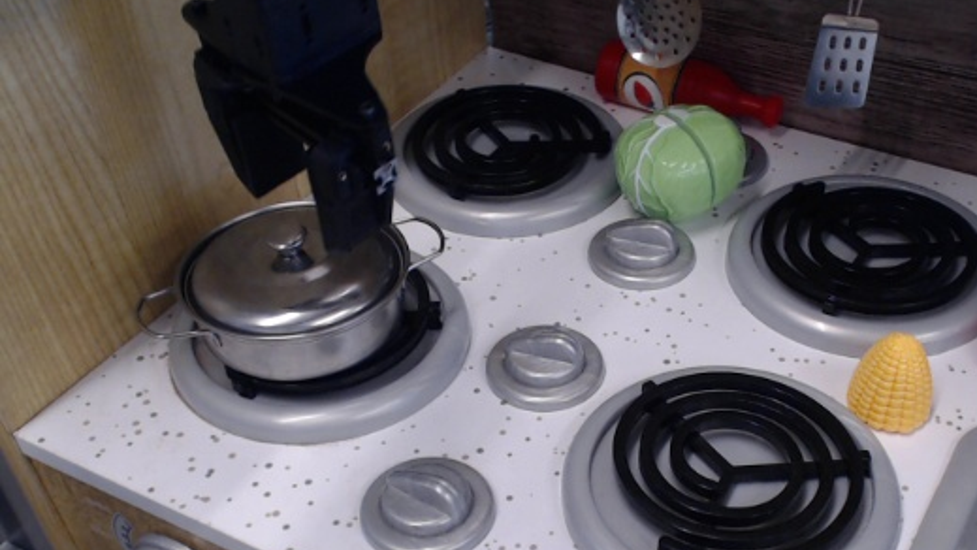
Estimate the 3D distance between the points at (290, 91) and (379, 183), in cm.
4.1
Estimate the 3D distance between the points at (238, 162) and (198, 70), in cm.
3.7
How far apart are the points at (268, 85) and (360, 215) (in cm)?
5.6
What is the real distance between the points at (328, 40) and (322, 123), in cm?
2.8
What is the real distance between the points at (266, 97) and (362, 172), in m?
0.053
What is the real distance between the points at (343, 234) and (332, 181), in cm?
2.6
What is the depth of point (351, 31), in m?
0.390
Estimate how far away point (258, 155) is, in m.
0.439
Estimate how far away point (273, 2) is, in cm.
36.0
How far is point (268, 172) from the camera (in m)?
0.447
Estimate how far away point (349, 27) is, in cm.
38.8
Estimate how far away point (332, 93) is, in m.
0.378
